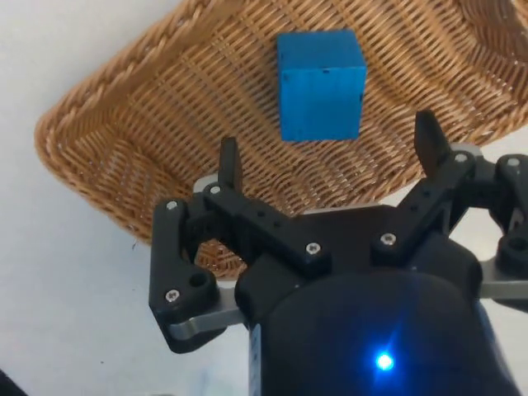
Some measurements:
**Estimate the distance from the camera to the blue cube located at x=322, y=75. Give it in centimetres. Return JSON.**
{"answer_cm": 29.4}

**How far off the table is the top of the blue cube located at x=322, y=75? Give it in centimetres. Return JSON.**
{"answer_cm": 6.1}

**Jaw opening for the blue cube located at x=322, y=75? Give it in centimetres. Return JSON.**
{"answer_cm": 5.0}

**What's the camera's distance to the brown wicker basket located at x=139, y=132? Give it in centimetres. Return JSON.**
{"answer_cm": 37.3}

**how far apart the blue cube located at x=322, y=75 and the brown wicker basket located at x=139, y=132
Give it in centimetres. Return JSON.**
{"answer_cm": 15.1}

